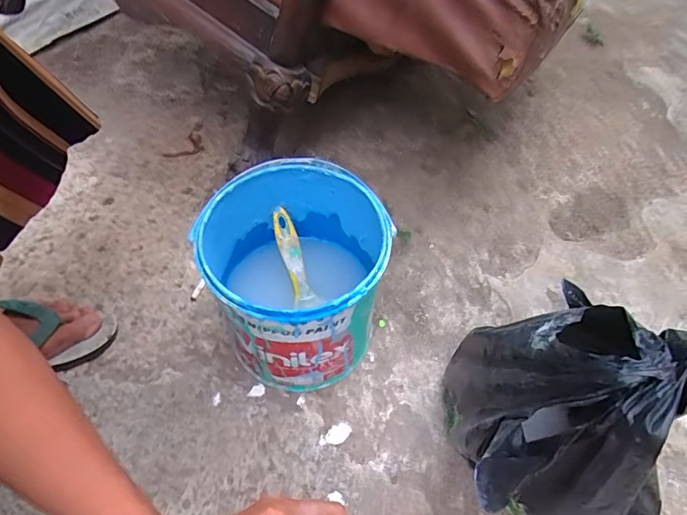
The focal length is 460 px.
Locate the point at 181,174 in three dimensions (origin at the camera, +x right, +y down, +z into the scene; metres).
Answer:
(-0.264, -0.135, 0.749)

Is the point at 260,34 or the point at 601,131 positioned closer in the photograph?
the point at 260,34

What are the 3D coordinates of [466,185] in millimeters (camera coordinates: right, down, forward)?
(204, -119, 760)

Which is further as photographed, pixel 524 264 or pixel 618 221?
pixel 618 221

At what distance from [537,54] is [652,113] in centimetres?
58.3

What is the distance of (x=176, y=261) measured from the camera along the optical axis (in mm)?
644

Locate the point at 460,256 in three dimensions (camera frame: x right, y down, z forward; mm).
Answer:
(170, -1, 666)

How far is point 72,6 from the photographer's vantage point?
3.103 feet

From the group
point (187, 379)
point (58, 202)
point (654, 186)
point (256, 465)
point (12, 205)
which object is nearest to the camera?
point (12, 205)

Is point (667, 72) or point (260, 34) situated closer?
point (260, 34)

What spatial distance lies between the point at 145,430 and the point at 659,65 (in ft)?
3.93

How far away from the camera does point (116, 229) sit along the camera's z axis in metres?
0.68

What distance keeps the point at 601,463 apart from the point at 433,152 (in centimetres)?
61.9

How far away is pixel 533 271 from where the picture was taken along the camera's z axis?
654 millimetres

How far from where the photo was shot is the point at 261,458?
0.49 metres

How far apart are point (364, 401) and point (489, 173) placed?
459 mm

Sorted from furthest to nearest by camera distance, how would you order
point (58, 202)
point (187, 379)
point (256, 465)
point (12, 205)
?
point (58, 202) > point (187, 379) > point (256, 465) > point (12, 205)

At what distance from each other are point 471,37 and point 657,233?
44.6cm

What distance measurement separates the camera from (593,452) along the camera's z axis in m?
0.29

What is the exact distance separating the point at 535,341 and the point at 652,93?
34.45 inches

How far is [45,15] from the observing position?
3.042 ft

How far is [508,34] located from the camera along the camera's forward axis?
0.49m

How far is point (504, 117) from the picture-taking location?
0.88 metres
